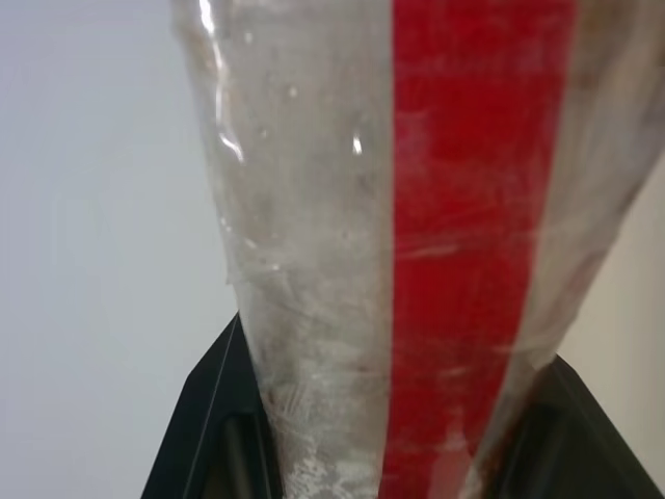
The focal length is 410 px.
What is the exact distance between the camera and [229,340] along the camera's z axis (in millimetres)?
75

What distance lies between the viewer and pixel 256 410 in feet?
0.211

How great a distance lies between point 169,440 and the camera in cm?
6.1

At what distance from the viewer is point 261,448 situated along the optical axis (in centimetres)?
6.3

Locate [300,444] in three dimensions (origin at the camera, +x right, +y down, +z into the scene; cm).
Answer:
(-0.6, 3.2, 6.9)

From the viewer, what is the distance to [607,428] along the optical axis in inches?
2.73

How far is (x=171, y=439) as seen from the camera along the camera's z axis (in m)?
0.061

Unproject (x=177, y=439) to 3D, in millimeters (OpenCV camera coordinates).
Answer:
(-24, 28, 61)

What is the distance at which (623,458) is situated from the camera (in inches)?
2.57

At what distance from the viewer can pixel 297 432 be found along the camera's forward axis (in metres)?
0.069

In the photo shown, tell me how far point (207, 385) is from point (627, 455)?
71 mm

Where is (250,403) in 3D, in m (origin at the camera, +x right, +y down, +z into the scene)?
(-0.013, 0.024, 0.065)

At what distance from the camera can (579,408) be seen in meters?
0.070
